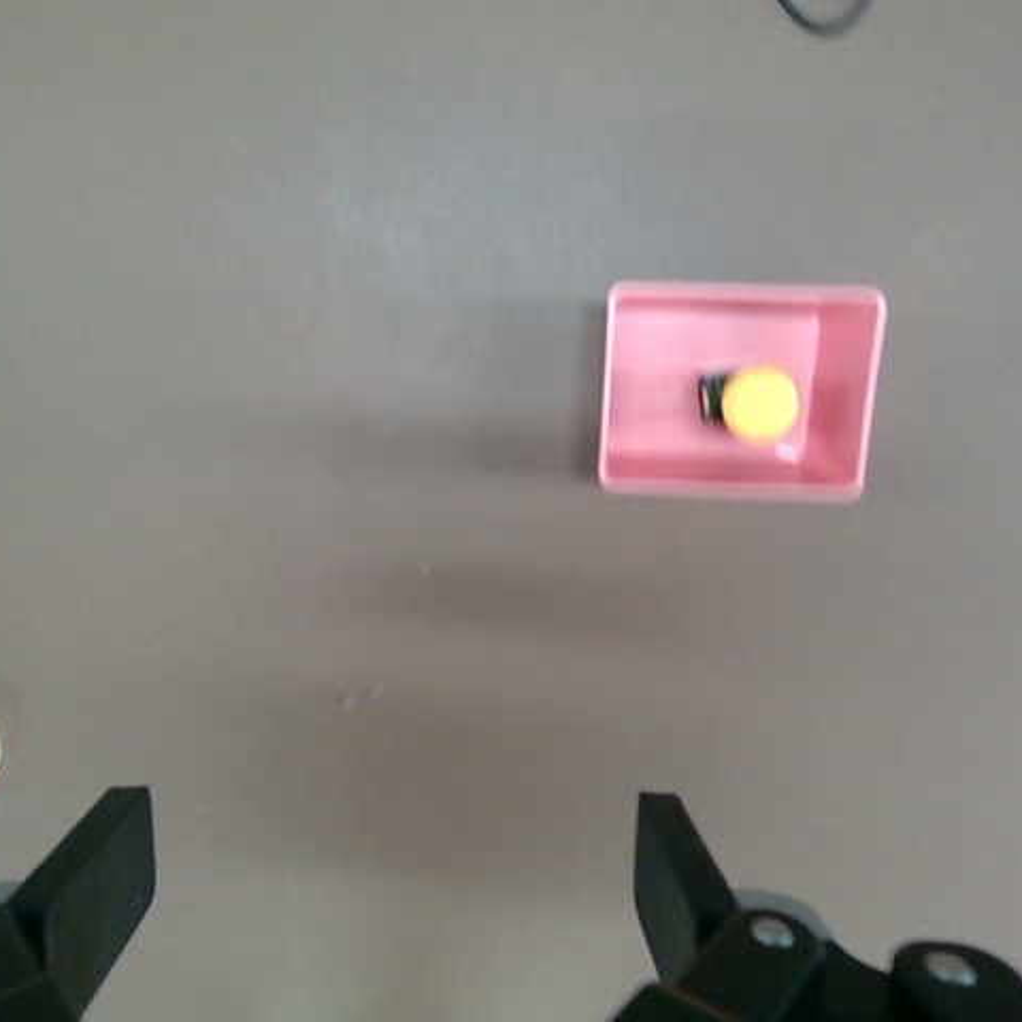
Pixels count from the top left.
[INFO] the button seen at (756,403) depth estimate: 432 millimeters.
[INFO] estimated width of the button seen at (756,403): 41 millimeters.
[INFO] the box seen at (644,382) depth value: 511 millimeters.
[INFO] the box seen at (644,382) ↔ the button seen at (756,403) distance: 93 millimeters.
